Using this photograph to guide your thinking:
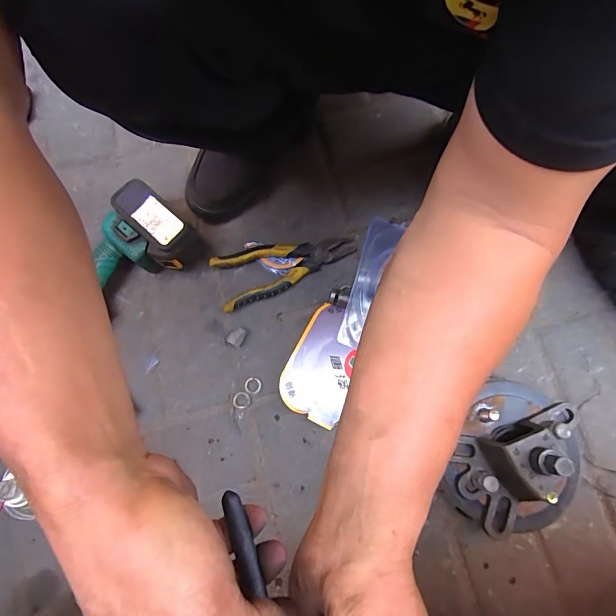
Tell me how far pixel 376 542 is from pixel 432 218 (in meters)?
0.194

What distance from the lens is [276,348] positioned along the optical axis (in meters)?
0.532

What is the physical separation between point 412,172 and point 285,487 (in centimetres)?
46.6

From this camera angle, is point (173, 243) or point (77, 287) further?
point (173, 243)

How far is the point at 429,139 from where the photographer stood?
60.2cm

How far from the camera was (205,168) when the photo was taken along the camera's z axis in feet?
1.768

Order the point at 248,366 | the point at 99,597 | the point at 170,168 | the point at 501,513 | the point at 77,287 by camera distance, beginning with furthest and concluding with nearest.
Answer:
1. the point at 170,168
2. the point at 248,366
3. the point at 501,513
4. the point at 77,287
5. the point at 99,597

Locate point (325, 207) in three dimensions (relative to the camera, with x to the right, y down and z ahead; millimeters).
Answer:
(26, -144, 576)

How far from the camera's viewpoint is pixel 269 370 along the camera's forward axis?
20.65 inches

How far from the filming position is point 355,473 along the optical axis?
0.229 m

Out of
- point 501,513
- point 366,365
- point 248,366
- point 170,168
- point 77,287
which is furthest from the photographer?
point 170,168

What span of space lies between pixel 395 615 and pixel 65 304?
22.0 cm

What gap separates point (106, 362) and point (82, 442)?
4.7 centimetres

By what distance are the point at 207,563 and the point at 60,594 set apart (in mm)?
449

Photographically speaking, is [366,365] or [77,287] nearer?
[77,287]

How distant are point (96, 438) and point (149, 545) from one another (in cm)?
5.0

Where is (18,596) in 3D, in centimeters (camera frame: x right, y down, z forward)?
(-33.2, 33.1, 45.8)

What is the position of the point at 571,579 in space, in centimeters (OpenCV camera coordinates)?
(31.2, 32.1, 47.2)

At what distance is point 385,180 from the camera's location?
0.585m

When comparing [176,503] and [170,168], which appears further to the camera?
[170,168]

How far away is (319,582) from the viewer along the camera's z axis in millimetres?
218

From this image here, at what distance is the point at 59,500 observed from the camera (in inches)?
6.07

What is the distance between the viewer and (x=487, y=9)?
21.2cm
